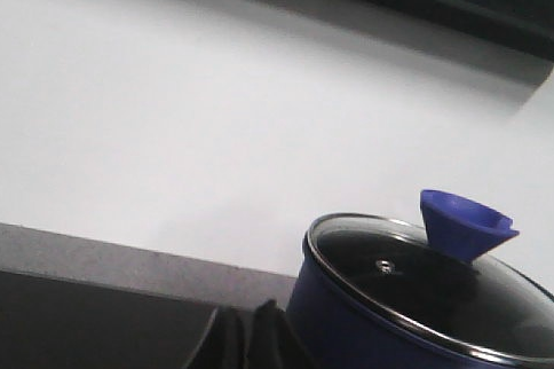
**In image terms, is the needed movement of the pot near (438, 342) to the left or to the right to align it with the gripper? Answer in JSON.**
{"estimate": "left"}

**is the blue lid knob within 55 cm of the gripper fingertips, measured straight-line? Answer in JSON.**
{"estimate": true}

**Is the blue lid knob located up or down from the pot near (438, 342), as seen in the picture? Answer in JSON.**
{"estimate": "up"}

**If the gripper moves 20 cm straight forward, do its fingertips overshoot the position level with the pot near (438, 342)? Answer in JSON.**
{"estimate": true}

